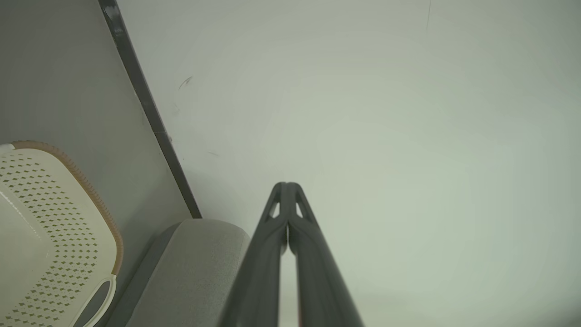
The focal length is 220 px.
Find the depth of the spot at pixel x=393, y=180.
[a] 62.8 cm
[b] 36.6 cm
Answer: a
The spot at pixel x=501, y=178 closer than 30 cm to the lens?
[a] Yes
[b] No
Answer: b
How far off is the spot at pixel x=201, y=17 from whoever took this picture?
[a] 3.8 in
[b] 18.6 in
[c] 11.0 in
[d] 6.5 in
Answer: b
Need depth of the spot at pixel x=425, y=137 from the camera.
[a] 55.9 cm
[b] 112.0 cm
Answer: a
